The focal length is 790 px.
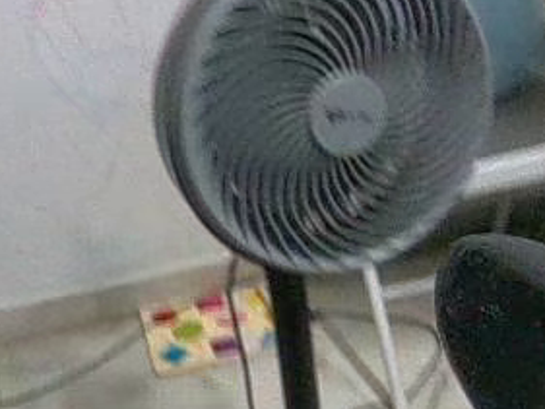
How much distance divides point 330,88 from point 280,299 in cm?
25.7

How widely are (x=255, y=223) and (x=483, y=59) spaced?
0.731 ft

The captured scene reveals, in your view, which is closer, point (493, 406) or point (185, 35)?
point (493, 406)

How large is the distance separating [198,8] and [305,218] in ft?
0.599

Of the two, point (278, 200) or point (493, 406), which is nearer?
point (493, 406)

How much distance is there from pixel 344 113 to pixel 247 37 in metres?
0.097

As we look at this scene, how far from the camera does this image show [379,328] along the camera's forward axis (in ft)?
4.003

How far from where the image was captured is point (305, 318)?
2.619ft

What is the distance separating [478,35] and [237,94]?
0.199m

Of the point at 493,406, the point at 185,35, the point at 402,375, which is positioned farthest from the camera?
the point at 402,375

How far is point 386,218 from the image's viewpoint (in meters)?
0.654

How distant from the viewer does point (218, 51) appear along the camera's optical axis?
1.840 feet

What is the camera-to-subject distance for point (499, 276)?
9.6 cm

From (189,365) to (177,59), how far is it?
2.822 ft

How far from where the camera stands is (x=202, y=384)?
1.289m

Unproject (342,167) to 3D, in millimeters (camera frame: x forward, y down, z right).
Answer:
(629, -28, 52)

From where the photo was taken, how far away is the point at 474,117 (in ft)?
2.178

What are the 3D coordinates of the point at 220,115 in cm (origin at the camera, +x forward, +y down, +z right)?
(58.0, -6.5, -3.9)

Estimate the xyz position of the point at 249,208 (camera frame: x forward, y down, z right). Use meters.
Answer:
(0.612, 0.003, -0.019)

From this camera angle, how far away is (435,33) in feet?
2.080

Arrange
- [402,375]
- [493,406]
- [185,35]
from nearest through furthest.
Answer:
[493,406]
[185,35]
[402,375]

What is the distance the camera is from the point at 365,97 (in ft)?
2.012
